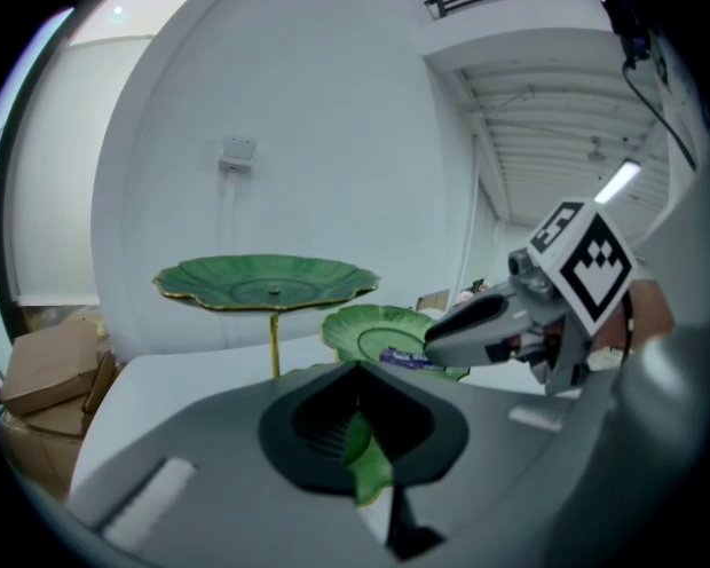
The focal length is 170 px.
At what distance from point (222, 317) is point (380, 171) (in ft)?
2.57

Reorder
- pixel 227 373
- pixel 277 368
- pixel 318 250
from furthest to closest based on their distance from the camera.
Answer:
pixel 318 250 → pixel 227 373 → pixel 277 368

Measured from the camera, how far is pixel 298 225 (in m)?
0.50

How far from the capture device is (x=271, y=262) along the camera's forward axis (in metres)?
0.20

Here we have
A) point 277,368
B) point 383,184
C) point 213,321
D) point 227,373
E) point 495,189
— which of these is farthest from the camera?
point 495,189

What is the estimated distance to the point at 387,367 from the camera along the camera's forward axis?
3.79 inches

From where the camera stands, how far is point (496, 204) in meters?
3.03

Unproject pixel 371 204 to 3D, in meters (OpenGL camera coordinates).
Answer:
(0.068, 0.324, -0.661)

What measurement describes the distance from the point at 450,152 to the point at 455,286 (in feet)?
4.08

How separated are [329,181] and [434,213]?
787 millimetres

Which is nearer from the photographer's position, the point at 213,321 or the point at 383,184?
the point at 213,321

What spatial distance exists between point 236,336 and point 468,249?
1973 millimetres

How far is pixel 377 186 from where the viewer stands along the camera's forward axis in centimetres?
65.4

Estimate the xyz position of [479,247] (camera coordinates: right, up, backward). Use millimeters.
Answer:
(2359, 673, -2838)

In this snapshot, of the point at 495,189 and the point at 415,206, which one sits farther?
the point at 495,189

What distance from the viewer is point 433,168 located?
0.90 metres

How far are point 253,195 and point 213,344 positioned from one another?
441 mm

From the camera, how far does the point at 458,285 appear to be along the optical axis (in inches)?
66.12

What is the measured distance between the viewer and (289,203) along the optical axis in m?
0.46

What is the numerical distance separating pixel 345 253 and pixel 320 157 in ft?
1.13

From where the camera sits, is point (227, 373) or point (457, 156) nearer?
point (227, 373)

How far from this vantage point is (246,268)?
0.18m

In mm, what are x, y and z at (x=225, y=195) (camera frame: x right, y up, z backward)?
(-330, 224, -346)
